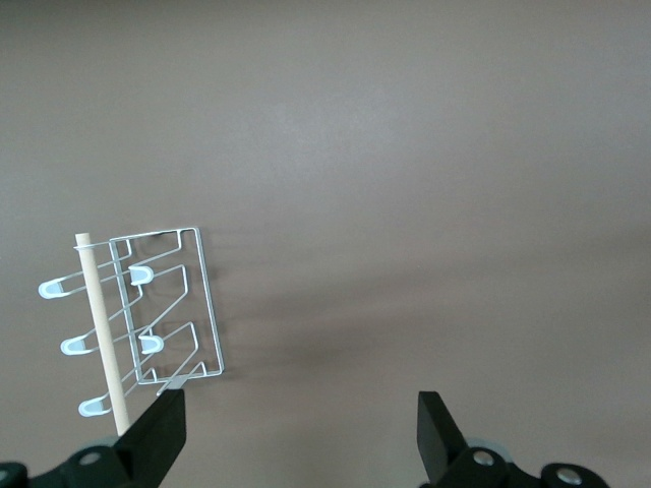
lens-to-spot at (54, 318) distance ... 595 millimetres
lens-to-spot at (130, 304) distance ... 574 millimetres
lens-to-spot at (279, 90) distance ... 545 millimetres
lens-to-spot at (35, 353) distance ... 602 millimetres
lens-to-spot at (574, 426) distance ... 606 millimetres
lens-to-spot at (214, 148) distance ... 557 millimetres
the spot at (241, 122) depth ... 552 millimetres
Euclidean distance the spot at (35, 353) to the spot at (574, 426) ... 841 millimetres
